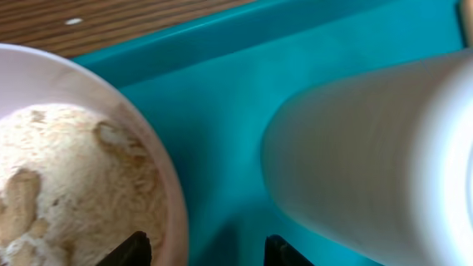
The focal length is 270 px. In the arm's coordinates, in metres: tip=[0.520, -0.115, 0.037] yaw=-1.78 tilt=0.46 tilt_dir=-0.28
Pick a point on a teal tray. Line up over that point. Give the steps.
Teal tray: pixel (208, 75)
Where the gripper would land: (203, 218)
Error right in the picture ≈ 0.002 m
Error up in the picture ≈ 0.071 m
Picture right, in the arm's axes = (cos(yaw), sin(yaw)) = (cos(-1.78), sin(-1.78)) = (-0.208, -0.978)
Picture up, in the arm's axes = (-sin(yaw), cos(yaw)) = (0.978, -0.208)
Move = error right × picture right + error up × picture up = 0.002 × (-0.208, -0.978) + 0.071 × (0.978, -0.208) = (0.069, -0.017) m
Target = tip + move = (0.520, -0.115) + (0.069, -0.017) = (0.589, -0.132) m
Length of the move = √(0.069² + (-0.017)²) = 0.071 m
Lined up before moving (within 0.02 m)? 0.071 ≥ 0.02, so no
